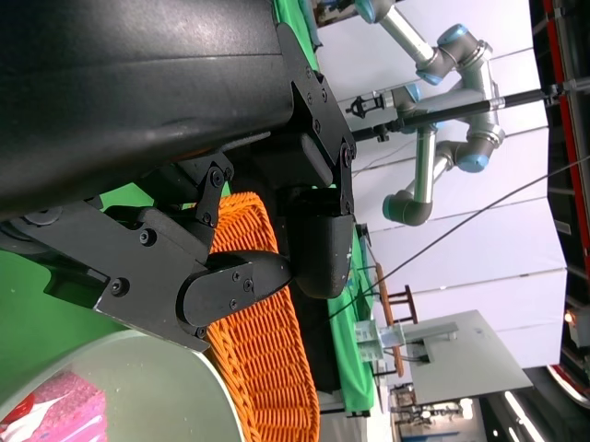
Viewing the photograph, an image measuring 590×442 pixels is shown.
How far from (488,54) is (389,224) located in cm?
90.5

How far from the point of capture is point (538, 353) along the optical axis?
80.52 inches

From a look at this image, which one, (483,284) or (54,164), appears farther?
(483,284)

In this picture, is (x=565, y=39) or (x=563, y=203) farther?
(x=563, y=203)

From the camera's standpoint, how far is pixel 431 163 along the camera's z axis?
134.2 centimetres

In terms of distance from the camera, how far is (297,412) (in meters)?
0.44

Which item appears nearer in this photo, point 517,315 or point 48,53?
point 48,53

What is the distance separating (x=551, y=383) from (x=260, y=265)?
18.578ft

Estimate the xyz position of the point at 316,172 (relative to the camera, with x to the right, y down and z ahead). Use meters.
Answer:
(0.005, -0.017, 0.126)

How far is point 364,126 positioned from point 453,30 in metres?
0.49

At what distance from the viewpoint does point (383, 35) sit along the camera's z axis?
1.66 metres

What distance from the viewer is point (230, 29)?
0.241ft

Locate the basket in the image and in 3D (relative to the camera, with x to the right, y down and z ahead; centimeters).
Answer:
(268,367), at (-3.9, 17.8, 44.0)

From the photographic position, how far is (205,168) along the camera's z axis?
0.428 feet

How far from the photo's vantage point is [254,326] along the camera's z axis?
0.44 meters

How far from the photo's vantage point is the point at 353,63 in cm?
171.1

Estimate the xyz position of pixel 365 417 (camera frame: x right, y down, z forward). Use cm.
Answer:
(16.2, 49.2, 90.3)

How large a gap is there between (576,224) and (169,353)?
16.352ft
